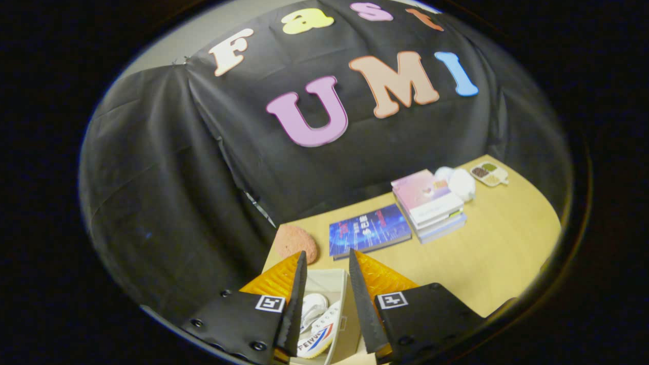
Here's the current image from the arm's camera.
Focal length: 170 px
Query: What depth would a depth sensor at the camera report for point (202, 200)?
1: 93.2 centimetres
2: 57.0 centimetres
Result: 2: 57.0 centimetres
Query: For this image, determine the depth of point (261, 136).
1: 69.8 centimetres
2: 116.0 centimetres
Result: 1: 69.8 centimetres
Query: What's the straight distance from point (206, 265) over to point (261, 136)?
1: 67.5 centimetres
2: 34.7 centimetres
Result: 1: 67.5 centimetres
